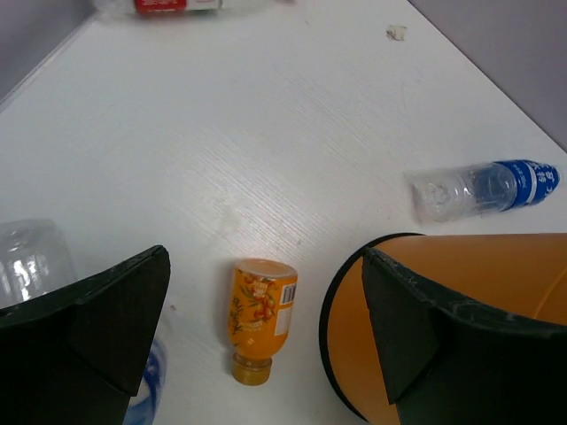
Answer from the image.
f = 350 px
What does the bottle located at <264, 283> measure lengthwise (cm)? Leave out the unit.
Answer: 12.2
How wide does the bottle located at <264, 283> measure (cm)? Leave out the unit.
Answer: 5.6
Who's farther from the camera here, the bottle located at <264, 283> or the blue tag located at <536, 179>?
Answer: blue tag
